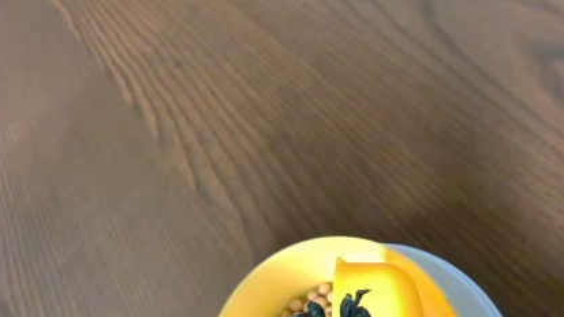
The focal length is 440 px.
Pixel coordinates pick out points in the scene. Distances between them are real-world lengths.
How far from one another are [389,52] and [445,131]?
0.090 metres

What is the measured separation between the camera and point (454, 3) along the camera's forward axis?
1.166 ft

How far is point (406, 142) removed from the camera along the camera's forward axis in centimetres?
31.1

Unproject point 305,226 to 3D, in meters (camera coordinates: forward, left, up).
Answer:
(0.310, -0.017, -0.048)

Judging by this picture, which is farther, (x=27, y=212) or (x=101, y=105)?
(x=101, y=105)

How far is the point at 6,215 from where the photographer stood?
44.6 cm

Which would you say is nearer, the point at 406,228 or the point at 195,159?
the point at 406,228

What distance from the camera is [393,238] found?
0.918 feet

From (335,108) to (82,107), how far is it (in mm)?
280

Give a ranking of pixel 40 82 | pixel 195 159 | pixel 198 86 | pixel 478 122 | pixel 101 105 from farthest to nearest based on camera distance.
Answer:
pixel 40 82 > pixel 101 105 > pixel 198 86 > pixel 195 159 > pixel 478 122

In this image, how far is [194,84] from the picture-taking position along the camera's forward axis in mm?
431

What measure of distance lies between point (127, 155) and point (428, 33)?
0.283m

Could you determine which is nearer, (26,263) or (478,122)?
(478,122)

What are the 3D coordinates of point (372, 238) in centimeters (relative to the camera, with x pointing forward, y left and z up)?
(28.6, -6.0, -5.3)

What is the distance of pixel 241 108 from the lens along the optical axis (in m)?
0.391

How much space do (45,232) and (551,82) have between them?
1.406 feet

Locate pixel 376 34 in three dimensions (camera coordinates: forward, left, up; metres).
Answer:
(0.372, -0.079, 0.103)

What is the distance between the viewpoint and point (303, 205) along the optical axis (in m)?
0.319

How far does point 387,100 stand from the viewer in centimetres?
33.5

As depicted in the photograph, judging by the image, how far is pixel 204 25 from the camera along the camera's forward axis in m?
0.469

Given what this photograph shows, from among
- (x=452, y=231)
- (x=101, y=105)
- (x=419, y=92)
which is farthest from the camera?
(x=101, y=105)

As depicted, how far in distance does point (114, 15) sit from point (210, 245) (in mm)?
343

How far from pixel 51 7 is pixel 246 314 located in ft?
1.824
